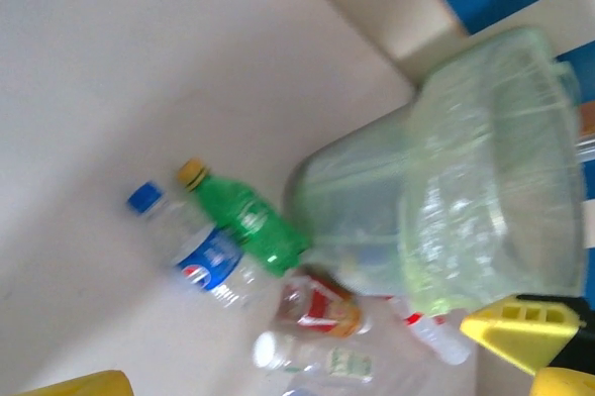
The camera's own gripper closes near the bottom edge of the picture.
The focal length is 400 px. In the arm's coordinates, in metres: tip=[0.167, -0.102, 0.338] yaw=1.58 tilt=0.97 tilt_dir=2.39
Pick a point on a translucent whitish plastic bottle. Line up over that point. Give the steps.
Translucent whitish plastic bottle: at (187, 239)
Where the gripper would land: (48, 343)
Gap right in the image ≈ 0.092 m
Gap up in the image ≈ 0.091 m
Image right, in the arm's axes = (cos(yaw), sin(yaw)) = (cos(1.58), sin(1.58)) = (-0.009, 1.000)
Image up, in the arm's axes = (-sin(yaw), cos(yaw)) = (-1.000, -0.009)
Move = gap right × image right + gap up × image up = 0.092 × (-0.009, 1.000) + 0.091 × (-1.000, -0.009) = (-0.092, 0.091) m
Goal = tip + move = (0.167, -0.102) + (-0.092, 0.091) = (0.075, -0.011) m
Length of the move = √((-0.092)² + 0.091²) = 0.129 m
Lined up to begin with (within 0.02 m)? 0.129 ≥ 0.02, so no
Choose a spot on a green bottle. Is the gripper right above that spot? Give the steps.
Green bottle: at (229, 201)
Where the gripper would land: (48, 343)
Gap right in the image ≈ 0.133 m
Gap up in the image ≈ 0.136 m
Image right, in the arm's axes = (cos(yaw), sin(yaw)) = (cos(1.58), sin(1.58)) = (-0.009, 1.000)
Image up, in the arm's axes = (-sin(yaw), cos(yaw)) = (-1.000, -0.009)
Move = gap right × image right + gap up × image up = 0.133 × (-0.009, 1.000) + 0.136 × (-1.000, -0.009) = (-0.137, 0.132) m
Goal = tip + move = (0.167, -0.102) + (-0.137, 0.132) = (0.030, 0.030) m
Length of the move = √((-0.137)² + 0.132²) = 0.190 m
Lined up (within 0.02 m)? 0.190 ≥ 0.02, so no
